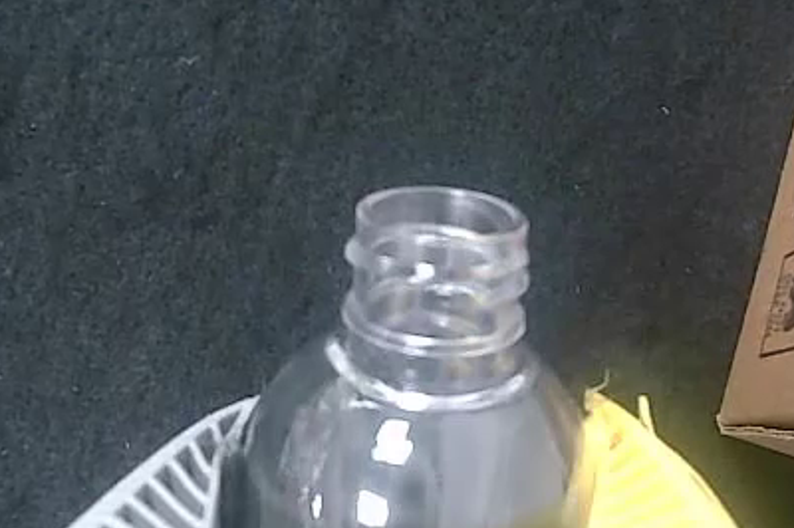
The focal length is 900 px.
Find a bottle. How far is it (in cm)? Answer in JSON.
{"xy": [411, 447], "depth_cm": 10.2}
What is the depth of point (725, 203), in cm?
20.2
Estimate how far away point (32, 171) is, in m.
0.198
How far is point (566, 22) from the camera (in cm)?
20.7
